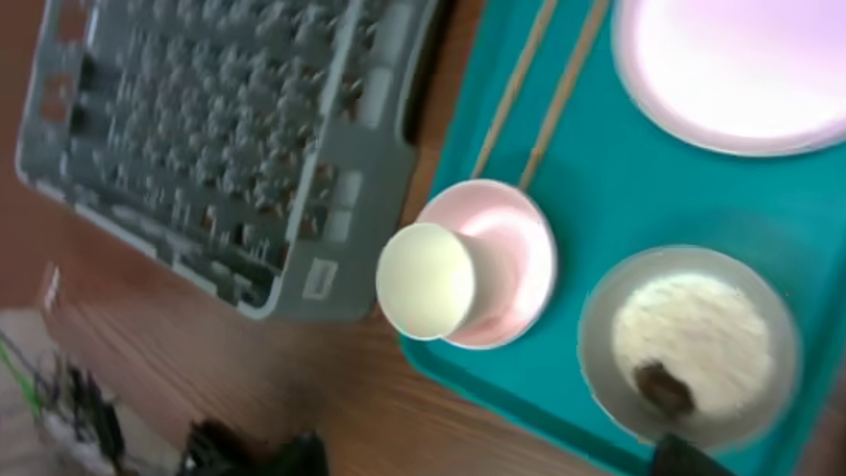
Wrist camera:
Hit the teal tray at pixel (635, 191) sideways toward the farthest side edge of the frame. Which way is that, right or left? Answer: left
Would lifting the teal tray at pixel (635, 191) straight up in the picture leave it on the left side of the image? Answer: no
